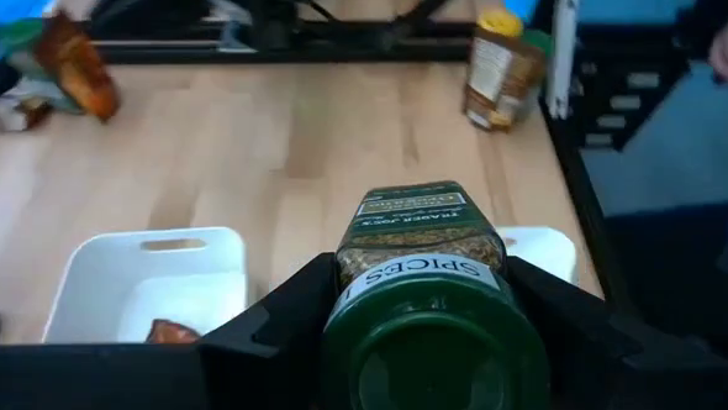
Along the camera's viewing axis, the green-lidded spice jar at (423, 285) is 7 cm out.
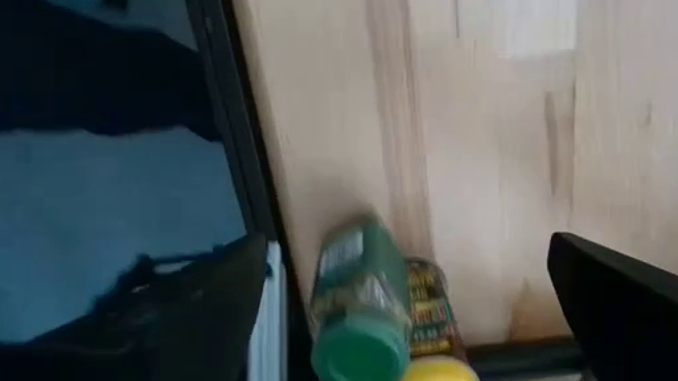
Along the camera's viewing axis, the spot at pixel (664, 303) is 7 cm out.
